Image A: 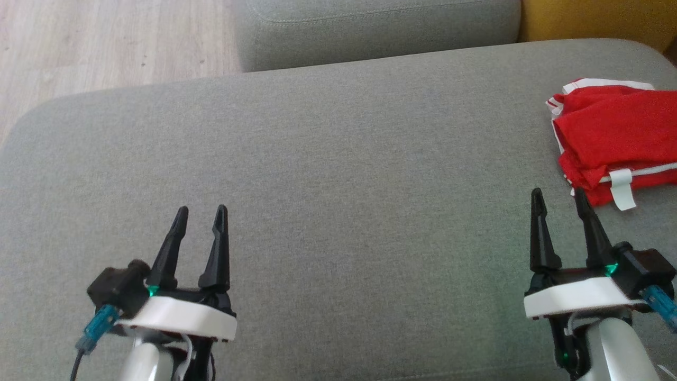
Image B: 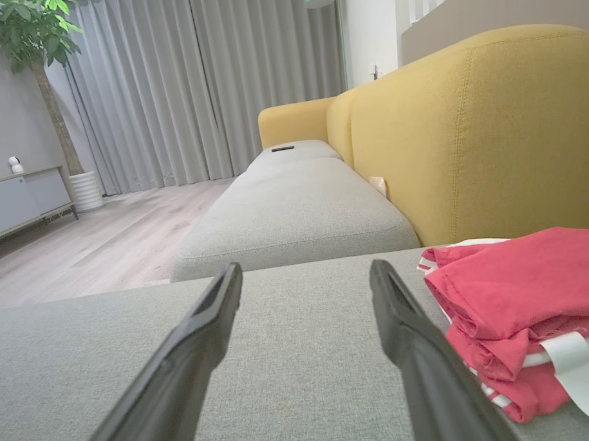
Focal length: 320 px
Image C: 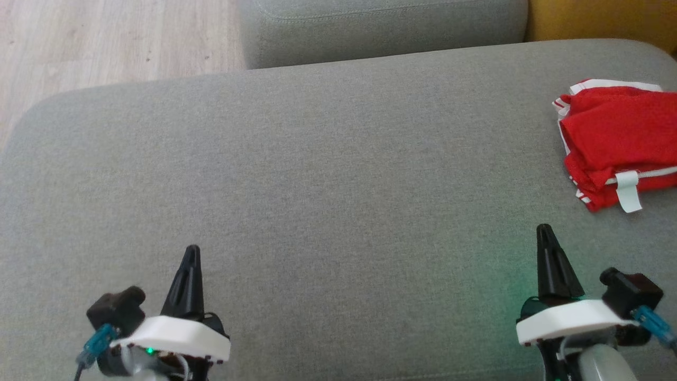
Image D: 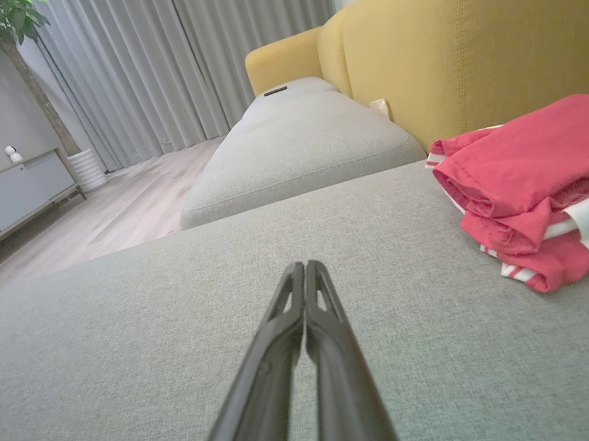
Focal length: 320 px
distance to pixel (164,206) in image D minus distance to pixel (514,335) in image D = 1.81 meters
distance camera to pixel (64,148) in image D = 3.20 meters
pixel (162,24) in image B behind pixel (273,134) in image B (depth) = 0.50 meters
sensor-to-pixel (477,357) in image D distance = 0.16 meters
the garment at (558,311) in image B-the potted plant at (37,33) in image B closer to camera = the garment
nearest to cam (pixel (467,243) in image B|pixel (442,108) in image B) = pixel (467,243) in image B
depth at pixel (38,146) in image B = 3.00 meters
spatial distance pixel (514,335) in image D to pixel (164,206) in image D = 2.04 meters
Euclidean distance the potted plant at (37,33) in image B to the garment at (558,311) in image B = 3.83 meters
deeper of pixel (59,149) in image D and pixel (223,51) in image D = pixel (223,51) in image D
